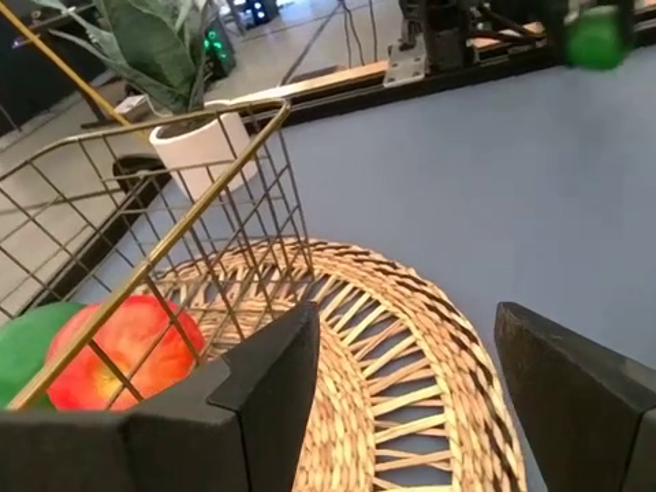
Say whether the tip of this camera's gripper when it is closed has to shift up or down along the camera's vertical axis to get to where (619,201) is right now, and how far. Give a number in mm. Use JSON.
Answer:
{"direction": "up", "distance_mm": 50}

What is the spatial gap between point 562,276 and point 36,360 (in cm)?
30.0

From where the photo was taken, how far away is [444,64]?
0.514 meters

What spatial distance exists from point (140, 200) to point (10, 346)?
299 millimetres

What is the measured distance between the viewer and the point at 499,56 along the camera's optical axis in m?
0.495

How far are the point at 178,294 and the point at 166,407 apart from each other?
31.8 centimetres

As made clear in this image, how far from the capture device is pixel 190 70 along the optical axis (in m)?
0.432

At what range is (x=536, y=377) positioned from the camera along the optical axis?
0.081m

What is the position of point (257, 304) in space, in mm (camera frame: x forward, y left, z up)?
(319, 49, -41)

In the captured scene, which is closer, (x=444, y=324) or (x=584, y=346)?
(x=584, y=346)

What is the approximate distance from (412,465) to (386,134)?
0.354 metres

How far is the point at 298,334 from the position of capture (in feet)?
0.288

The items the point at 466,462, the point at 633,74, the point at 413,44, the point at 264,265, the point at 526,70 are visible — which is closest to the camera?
the point at 466,462

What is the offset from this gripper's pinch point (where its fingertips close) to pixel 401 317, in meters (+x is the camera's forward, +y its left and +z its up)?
(0.153, -0.025, -0.022)

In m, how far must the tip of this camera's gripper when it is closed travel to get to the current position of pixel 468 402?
0.122

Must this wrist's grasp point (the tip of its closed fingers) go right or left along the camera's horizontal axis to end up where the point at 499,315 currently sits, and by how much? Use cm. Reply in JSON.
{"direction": "right", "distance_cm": 2.1}

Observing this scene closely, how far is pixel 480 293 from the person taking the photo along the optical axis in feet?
0.863

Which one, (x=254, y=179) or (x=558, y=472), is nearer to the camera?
(x=558, y=472)

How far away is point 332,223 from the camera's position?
1.230 feet

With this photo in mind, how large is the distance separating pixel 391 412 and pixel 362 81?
473mm

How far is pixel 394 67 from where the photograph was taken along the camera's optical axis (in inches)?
22.14

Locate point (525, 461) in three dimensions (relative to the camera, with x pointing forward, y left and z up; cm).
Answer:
(18.2, -8.5, -9.3)

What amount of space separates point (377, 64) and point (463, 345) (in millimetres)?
519

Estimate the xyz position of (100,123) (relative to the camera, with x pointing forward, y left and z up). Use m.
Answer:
(4.035, 1.980, 1.070)

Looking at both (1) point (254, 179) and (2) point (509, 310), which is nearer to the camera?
(2) point (509, 310)

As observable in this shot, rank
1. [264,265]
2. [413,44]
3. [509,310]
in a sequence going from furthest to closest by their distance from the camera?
[413,44] > [264,265] > [509,310]

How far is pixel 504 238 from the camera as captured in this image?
0.292 meters
